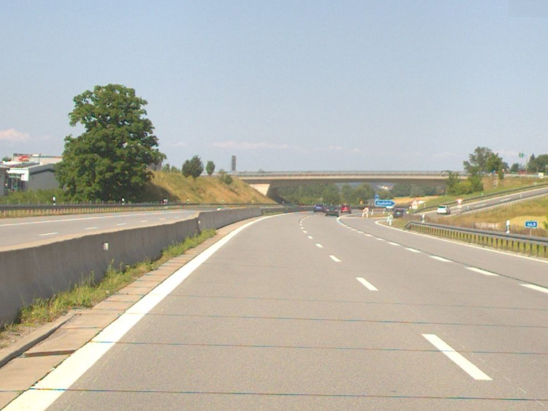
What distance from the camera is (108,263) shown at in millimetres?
32880

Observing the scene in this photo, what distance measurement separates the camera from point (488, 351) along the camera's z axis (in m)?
20.3

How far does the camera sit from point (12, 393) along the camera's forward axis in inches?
591

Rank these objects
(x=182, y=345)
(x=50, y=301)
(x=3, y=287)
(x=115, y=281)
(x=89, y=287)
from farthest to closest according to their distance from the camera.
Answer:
(x=115, y=281), (x=89, y=287), (x=50, y=301), (x=3, y=287), (x=182, y=345)

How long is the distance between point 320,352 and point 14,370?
3.47 meters

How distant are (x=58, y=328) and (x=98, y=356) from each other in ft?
12.6

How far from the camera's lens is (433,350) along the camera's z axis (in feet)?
66.3

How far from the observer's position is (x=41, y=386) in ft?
51.3

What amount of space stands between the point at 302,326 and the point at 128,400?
907 cm

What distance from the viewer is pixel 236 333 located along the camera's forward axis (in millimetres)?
21900

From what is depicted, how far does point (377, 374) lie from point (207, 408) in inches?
130

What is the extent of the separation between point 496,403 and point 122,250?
2062 cm

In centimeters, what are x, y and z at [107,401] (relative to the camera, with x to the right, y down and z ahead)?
(-125, 146, 1449)

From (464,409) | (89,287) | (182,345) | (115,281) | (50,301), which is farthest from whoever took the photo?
(115,281)

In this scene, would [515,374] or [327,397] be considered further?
[515,374]

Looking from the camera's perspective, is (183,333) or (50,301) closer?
(183,333)

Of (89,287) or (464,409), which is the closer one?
(464,409)

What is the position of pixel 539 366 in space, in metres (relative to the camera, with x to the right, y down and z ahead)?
(2.57, 1.55, 18.60)

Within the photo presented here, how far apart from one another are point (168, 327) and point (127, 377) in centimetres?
635

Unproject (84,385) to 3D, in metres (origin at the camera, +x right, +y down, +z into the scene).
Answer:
(-1.52, 1.44, 15.55)

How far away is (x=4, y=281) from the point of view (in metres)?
21.6

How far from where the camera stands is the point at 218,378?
54.2 ft

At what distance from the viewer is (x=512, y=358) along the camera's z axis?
64.1ft
